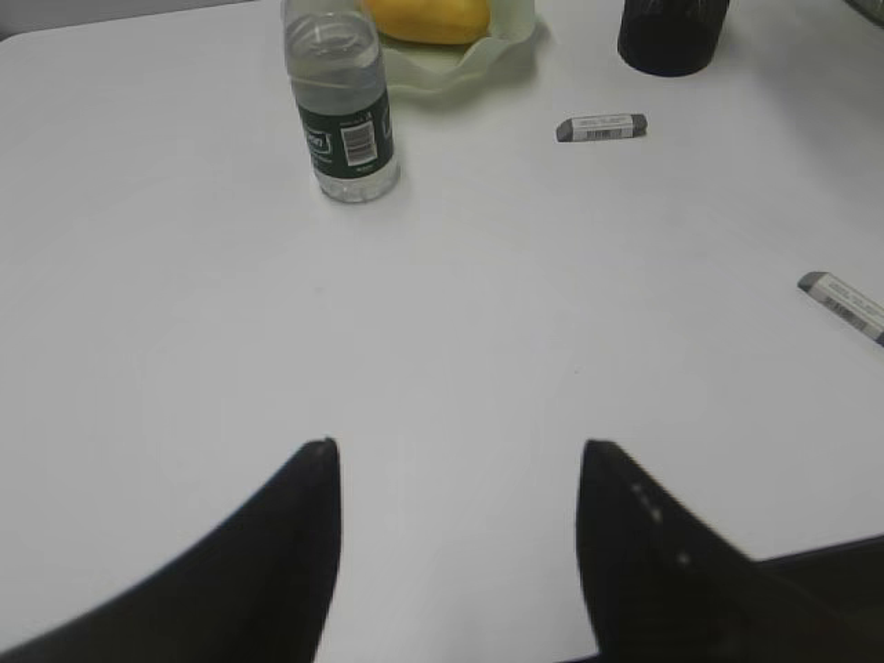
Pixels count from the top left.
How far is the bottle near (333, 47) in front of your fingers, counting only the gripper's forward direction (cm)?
32.9cm
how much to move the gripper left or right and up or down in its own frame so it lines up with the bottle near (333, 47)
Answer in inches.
2.7in to the left, then 2.9in up
